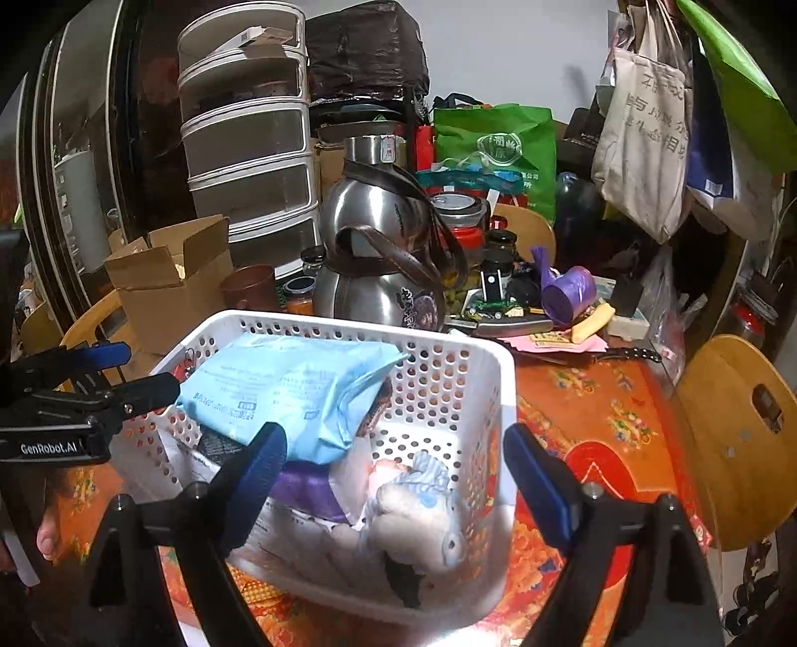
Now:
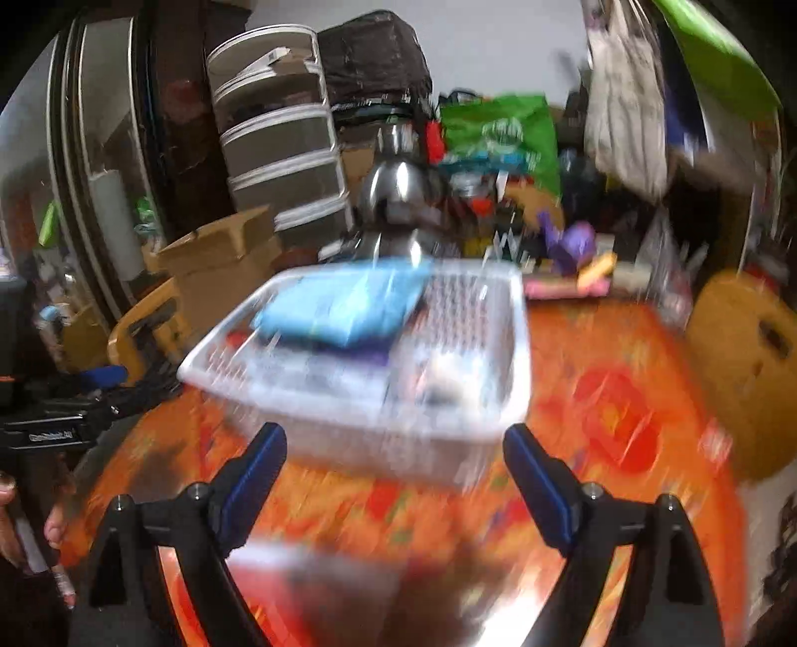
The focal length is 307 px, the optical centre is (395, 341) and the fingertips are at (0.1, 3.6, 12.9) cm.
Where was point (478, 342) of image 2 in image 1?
[452, 415]
